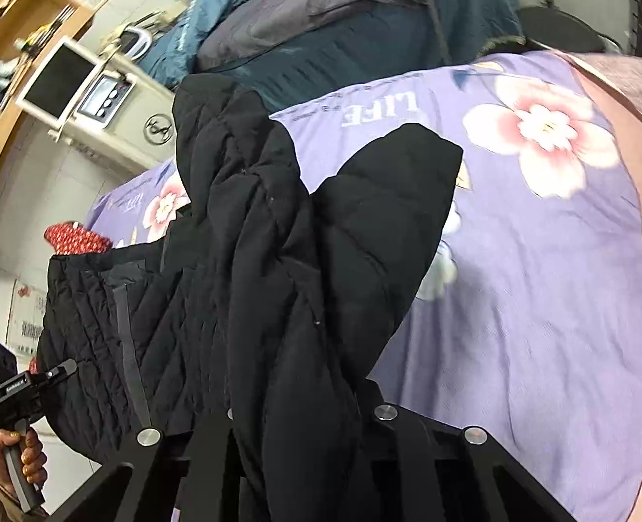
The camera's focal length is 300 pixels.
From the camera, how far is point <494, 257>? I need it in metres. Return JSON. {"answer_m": 0.216}
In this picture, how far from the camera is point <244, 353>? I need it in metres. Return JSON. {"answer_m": 0.076}
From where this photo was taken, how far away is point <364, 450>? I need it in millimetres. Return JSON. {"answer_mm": 68}
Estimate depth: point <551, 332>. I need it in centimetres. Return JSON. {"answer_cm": 17.1}
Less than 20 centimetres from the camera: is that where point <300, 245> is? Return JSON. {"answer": true}
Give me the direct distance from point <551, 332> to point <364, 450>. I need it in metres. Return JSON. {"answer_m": 0.193}
